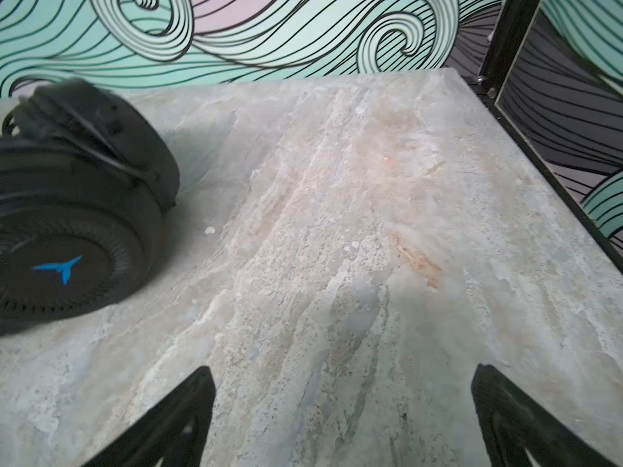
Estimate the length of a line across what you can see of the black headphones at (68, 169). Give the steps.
Real span: about 13.7 cm
Edge pixels: (68, 80), (68, 316)
Span in pixels = 316 - 80 = 236 px
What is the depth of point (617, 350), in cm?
16.6
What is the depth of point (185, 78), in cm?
37.7
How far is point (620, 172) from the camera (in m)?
0.259
